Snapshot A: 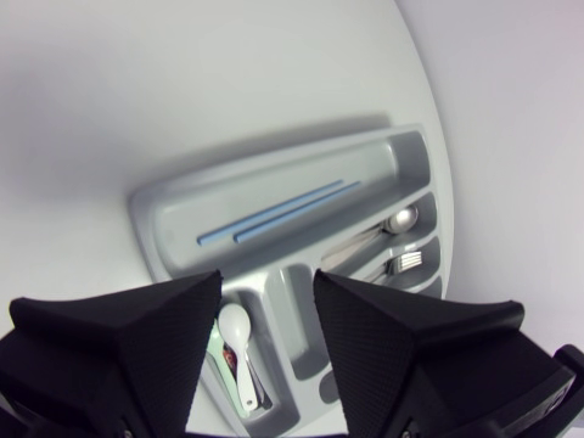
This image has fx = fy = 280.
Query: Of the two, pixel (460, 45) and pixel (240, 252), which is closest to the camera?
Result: Pixel (240, 252)
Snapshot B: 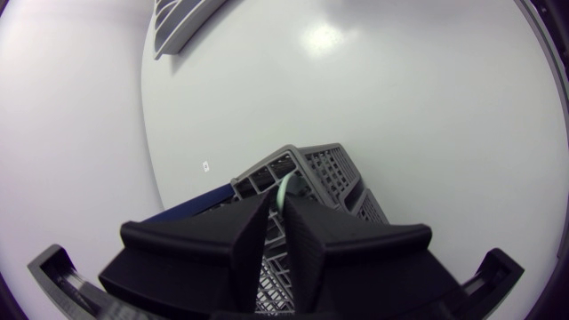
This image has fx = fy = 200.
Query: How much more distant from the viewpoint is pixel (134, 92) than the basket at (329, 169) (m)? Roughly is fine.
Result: ~0.39 metres
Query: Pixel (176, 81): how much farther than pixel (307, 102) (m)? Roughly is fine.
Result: ~0.17 metres
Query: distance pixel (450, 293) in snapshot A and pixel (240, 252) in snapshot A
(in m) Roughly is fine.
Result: ~0.66 metres
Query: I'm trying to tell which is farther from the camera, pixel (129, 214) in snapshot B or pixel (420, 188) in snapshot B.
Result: Pixel (129, 214) in snapshot B
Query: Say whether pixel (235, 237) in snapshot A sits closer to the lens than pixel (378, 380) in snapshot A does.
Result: Nope
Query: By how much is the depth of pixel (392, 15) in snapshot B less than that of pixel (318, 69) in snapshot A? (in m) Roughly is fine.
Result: 0.12 metres
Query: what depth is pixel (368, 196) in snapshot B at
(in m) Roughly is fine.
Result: ~0.19 metres
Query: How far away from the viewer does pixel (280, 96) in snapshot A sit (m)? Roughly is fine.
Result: ~0.27 metres
